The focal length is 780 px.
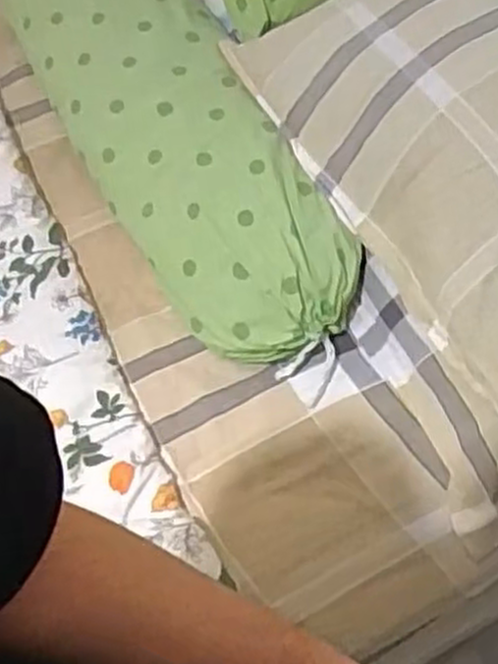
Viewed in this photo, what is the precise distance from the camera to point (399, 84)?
0.881 m

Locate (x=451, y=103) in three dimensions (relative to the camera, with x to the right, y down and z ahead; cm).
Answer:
(22.7, -25.6, 84.0)

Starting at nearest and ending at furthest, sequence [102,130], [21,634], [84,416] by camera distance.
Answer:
[21,634], [84,416], [102,130]

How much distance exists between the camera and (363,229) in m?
0.932

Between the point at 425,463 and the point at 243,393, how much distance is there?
0.233m

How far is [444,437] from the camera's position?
2.923 ft

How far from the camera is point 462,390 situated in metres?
0.853

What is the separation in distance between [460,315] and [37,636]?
1.792 ft

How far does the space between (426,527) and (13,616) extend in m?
0.550

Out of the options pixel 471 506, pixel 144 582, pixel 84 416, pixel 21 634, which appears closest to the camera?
pixel 21 634

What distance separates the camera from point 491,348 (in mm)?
800

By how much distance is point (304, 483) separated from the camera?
90.0 centimetres

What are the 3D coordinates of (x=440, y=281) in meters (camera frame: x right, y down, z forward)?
(0.210, -0.055, 0.833)

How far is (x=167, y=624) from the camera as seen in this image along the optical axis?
0.457 meters

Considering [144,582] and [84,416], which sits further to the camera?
[84,416]

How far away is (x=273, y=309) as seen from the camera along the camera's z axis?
3.067ft

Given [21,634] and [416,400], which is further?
[416,400]

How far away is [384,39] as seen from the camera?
903 mm

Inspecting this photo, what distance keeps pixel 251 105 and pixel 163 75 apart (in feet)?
0.458

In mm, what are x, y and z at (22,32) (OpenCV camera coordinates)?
(-336, -447, 1175)

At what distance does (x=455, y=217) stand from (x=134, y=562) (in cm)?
53.4

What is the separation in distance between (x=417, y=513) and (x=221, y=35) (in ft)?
2.256
